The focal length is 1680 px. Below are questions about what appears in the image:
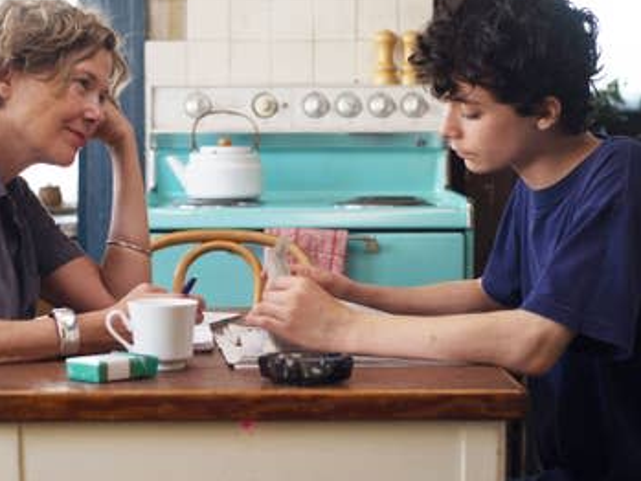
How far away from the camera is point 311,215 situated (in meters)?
3.98

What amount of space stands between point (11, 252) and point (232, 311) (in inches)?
21.5

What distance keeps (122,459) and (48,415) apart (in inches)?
3.8

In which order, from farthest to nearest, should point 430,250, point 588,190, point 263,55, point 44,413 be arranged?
1. point 263,55
2. point 430,250
3. point 588,190
4. point 44,413

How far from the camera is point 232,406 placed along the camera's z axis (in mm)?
1781

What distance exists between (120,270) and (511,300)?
2.14 ft

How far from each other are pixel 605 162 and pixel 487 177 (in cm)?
249

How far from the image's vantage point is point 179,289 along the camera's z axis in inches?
99.5

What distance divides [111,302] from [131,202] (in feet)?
0.70

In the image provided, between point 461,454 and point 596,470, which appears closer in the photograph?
point 461,454

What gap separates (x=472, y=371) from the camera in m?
1.96

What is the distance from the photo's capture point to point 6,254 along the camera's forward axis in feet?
7.59

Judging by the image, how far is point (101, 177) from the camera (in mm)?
4687

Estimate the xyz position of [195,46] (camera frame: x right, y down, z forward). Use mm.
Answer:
(-347, -537, 4681)

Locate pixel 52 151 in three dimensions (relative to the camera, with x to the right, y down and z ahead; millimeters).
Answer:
(-386, -128, 2417)

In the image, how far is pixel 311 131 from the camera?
4.64 metres

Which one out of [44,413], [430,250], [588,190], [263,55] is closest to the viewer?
[44,413]

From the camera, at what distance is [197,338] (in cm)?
228

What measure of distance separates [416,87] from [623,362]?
2.54 metres

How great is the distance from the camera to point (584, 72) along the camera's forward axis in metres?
2.23

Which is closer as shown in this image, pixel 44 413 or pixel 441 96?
pixel 44 413

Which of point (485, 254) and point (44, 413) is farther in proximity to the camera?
point (485, 254)

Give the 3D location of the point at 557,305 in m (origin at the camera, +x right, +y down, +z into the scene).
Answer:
(0.28, 0.08, 2.01)
